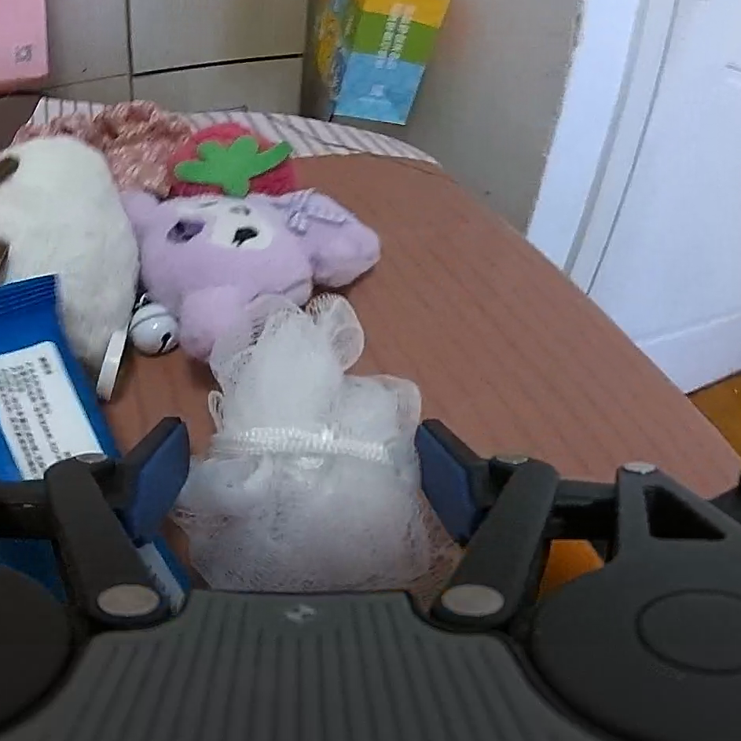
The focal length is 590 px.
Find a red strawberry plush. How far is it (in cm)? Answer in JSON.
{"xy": [226, 158], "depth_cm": 27.0}
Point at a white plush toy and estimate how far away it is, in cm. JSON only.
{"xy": [43, 207], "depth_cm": 17.3}
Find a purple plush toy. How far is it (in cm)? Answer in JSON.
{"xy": [213, 254], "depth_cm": 20.0}
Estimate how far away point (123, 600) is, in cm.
6.1
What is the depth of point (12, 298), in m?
0.138
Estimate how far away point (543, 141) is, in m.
0.585
